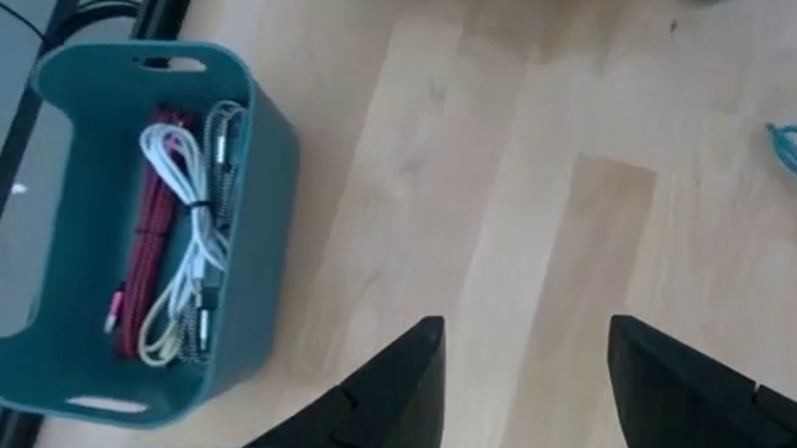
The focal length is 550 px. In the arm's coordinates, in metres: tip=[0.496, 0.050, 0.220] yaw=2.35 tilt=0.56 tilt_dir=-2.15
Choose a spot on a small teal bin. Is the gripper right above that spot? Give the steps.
Small teal bin: at (51, 367)
Where the gripper would land: (542, 343)
Offset right in the picture ≈ -0.278 m
Offset up in the picture ≈ -0.012 m
Picture right, in the arm's axes = (cos(yaw), sin(yaw)) = (cos(2.35), sin(2.35)) = (-0.703, 0.711)
Picture up, in the arm's axes = (-sin(yaw), cos(yaw)) = (-0.711, -0.703)
Move = offset right · picture right + offset up · picture up = -0.278 · (-0.703, 0.711) + (-0.012) · (-0.711, -0.703) = (0.204, -0.189) m
New position = tip + move = (0.496, 0.050) + (0.204, -0.189) = (0.700, -0.139) m
Length of the move = √(0.204² + (-0.189)²) = 0.278 m
Lined up (within 0.02 m)? 0.278 ≥ 0.02, so no
